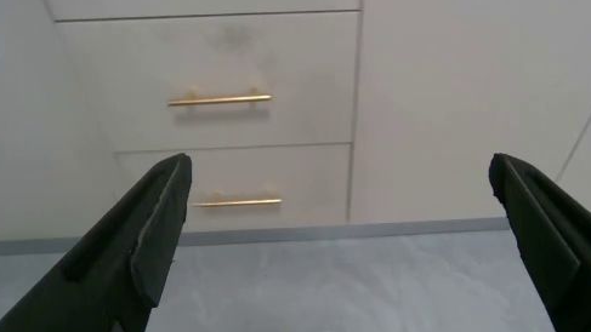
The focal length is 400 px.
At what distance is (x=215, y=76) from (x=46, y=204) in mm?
462

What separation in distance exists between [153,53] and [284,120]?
0.22m

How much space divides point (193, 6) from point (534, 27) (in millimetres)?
496

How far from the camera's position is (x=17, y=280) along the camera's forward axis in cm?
81.0

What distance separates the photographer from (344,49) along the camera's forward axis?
58.7 centimetres

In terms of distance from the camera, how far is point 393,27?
571 mm

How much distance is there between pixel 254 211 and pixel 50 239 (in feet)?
1.48

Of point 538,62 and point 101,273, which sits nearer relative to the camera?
point 101,273

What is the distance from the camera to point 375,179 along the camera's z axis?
2.559 ft

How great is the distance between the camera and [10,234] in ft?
2.86

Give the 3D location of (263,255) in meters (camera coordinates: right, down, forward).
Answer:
(-0.065, 0.186, 0.833)

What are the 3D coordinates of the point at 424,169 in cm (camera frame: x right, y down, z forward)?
(25.2, 0.5, 76.7)

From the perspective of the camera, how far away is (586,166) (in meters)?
0.79

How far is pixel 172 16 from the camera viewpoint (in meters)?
0.55

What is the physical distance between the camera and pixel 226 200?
2.636 feet

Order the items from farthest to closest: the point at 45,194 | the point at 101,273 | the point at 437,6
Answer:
the point at 45,194 → the point at 437,6 → the point at 101,273

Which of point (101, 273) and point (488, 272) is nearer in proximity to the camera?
point (101, 273)
